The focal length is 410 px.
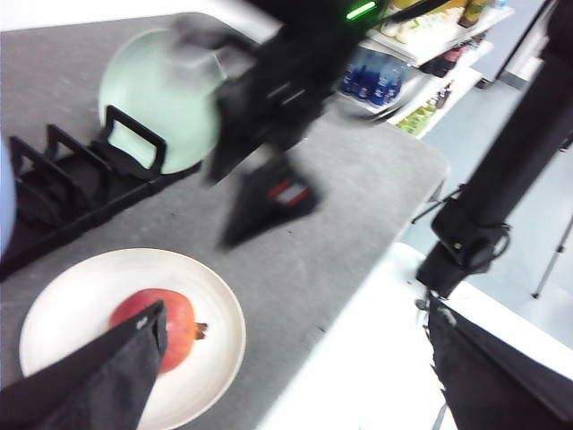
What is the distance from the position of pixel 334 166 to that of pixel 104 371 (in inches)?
27.88

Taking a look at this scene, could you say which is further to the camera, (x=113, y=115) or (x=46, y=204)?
(x=113, y=115)

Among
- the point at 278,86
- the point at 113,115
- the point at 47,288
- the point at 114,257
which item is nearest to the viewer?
the point at 278,86

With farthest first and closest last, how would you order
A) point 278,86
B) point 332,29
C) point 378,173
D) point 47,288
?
point 378,173, point 47,288, point 278,86, point 332,29

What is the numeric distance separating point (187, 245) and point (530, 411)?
490 millimetres

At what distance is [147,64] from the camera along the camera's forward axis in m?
0.596

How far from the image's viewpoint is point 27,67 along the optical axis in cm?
69.4

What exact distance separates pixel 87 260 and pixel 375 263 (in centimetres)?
38.6

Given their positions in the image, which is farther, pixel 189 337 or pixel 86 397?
pixel 189 337

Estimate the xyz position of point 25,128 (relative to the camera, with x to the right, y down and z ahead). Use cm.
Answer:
(-39.2, -12.4, 58.8)

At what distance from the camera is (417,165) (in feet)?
2.897

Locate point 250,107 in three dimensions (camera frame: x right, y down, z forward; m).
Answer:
(-0.036, -0.080, 0.304)

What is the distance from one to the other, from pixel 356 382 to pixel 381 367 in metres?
0.041

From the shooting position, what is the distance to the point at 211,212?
584 mm

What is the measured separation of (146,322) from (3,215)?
296mm

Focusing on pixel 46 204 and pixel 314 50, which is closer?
pixel 314 50

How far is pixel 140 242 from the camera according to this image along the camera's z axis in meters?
0.509

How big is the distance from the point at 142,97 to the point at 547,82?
0.518 metres

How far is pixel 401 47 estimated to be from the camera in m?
1.564

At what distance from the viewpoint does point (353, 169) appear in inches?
31.02

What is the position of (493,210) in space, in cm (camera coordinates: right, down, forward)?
(23.4, -0.5, 48.8)

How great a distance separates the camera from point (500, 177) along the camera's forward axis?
46.7cm

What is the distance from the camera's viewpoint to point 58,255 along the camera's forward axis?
0.462m
